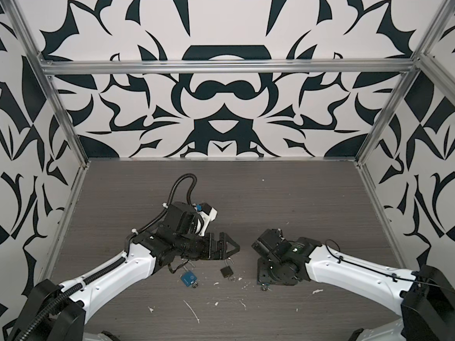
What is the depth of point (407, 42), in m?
0.919
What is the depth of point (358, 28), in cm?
88.4
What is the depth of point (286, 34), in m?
0.899
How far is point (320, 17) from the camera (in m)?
0.861
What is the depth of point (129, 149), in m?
1.250
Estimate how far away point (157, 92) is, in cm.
104.7
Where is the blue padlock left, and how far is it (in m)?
(188, 278), 0.903 m
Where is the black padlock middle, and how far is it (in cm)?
(226, 271), 92.6 cm
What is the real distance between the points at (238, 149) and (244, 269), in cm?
54.1
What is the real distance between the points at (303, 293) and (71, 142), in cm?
101.7
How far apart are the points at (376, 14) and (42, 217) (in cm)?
122.2
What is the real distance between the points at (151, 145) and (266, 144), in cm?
48.6
